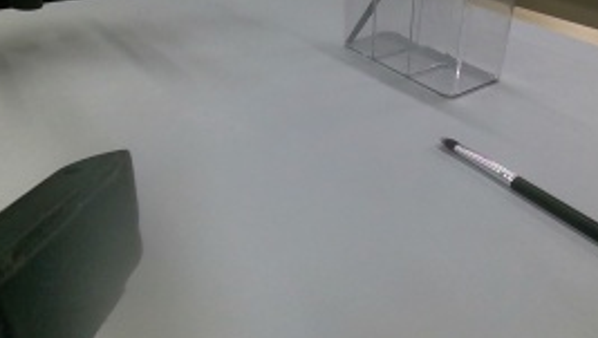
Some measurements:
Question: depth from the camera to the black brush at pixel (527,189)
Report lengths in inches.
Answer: I'd estimate 9.6 inches.

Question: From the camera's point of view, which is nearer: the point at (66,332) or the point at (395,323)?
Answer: That would be the point at (66,332).

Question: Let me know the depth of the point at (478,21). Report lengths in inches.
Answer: Estimated at 12.1 inches.

